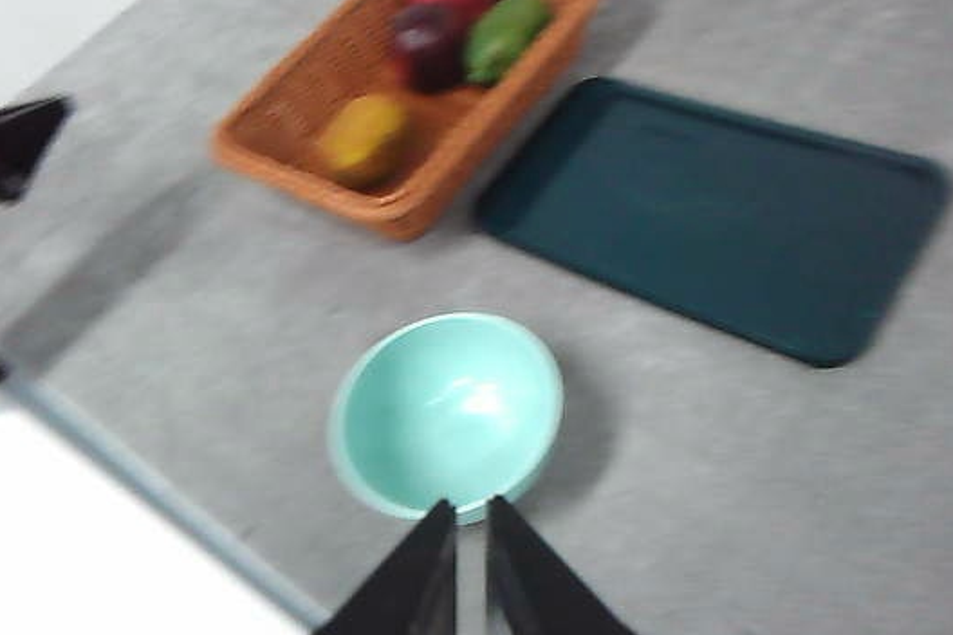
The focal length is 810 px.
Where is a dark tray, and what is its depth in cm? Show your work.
Location: (780, 233)
Opposite edges: (537, 131), (903, 275)
Span in pixels = √((903 − 537)² + (275 − 131)²) = 393 px
Real span ≈ 26.1 cm
Distance = focal length × real span / span in pixels = 810 × 26.1 / 393 = 53.8 cm
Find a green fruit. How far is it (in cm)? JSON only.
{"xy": [515, 20], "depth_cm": 58.5}
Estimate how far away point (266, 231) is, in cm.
60.6
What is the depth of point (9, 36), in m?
1.350
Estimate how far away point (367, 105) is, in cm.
57.0
